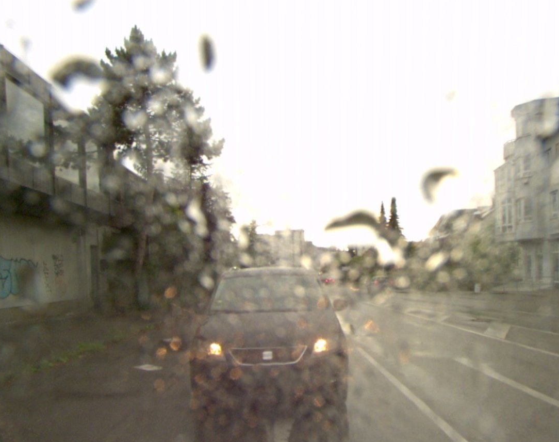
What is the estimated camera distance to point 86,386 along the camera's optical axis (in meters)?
6.96

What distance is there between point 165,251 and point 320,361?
19.8 metres

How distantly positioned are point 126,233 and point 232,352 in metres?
19.9

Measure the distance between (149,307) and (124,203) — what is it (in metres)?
5.07

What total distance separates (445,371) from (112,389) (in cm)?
540

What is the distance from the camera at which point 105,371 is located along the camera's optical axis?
26.4 ft

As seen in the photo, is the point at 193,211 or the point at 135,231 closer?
the point at 135,231

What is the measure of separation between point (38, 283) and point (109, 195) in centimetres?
496

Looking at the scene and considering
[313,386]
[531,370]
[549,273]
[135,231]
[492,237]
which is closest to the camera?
[313,386]

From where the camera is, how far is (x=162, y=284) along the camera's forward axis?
24.5 metres

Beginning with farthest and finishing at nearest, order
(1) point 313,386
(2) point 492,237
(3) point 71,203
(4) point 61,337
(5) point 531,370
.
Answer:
(2) point 492,237
(3) point 71,203
(4) point 61,337
(5) point 531,370
(1) point 313,386

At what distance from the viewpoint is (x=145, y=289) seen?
68.2 ft

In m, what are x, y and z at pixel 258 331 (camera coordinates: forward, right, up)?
(5.09, -0.24, -1.24)

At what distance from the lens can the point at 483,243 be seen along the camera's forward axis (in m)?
41.9

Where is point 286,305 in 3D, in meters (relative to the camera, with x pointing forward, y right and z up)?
(6.88, 0.09, -1.28)

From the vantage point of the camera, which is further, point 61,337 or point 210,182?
point 210,182

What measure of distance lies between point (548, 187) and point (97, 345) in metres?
30.3

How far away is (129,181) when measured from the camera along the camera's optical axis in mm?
25144

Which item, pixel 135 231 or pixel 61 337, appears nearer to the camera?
pixel 61 337

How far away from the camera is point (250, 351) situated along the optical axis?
15.6 ft

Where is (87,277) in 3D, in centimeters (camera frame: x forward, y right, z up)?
(1917, -801, -239)

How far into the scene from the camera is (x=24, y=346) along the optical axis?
1009 centimetres

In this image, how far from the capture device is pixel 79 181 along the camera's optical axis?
19.6 meters
